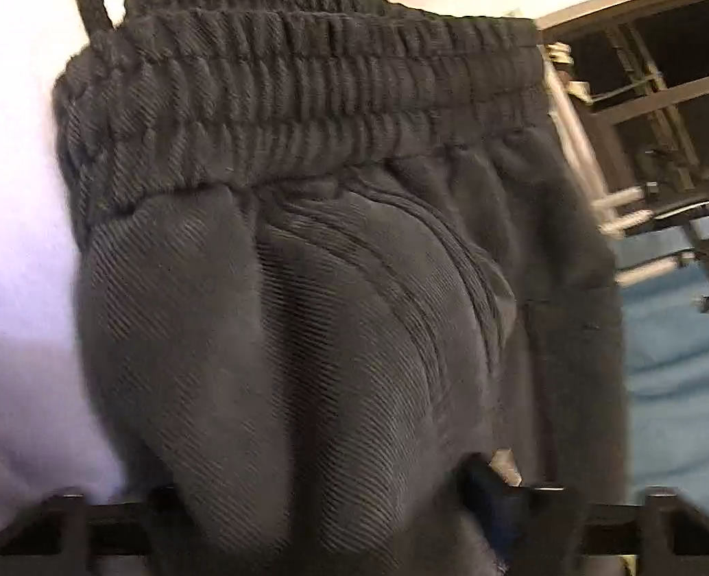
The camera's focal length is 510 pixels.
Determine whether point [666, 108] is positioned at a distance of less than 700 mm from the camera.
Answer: No.
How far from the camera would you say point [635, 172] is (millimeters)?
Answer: Roughly 1262 mm.
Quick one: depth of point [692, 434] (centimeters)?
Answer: 114.8 cm or so.
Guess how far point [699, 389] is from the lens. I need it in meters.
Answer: It's roughly 1.131 m from the lens.
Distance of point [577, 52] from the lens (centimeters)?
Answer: Roughly 134.3 cm.
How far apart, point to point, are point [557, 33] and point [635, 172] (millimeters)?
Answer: roughly 471 mm
